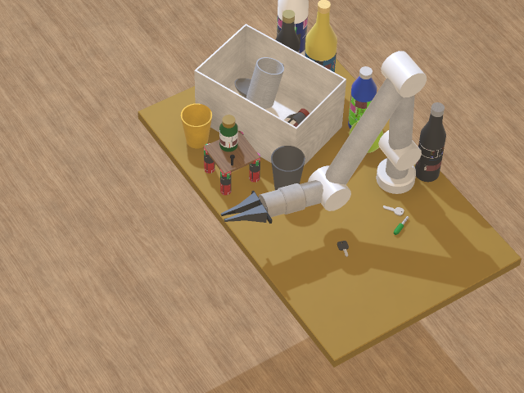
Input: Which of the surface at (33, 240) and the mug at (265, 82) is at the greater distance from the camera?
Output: The surface at (33, 240)
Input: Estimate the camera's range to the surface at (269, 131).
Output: ~11.1 ft
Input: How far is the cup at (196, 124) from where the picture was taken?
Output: ~11.5 ft
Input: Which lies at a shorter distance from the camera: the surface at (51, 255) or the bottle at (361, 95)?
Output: The bottle at (361, 95)
